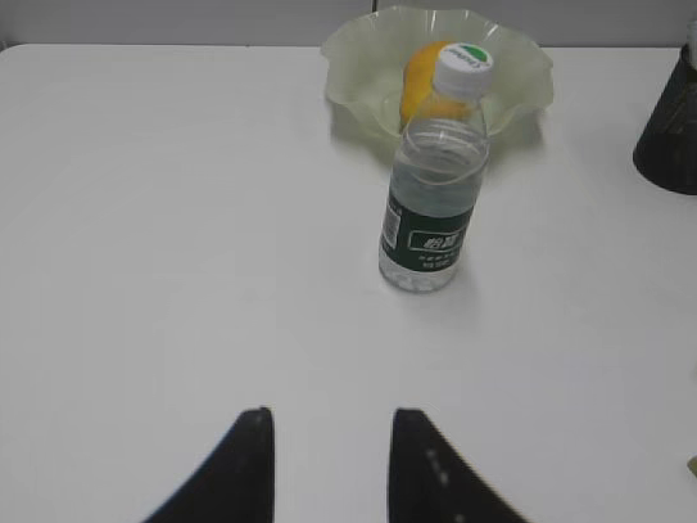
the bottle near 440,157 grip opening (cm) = 5.4
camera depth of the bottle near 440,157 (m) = 0.372
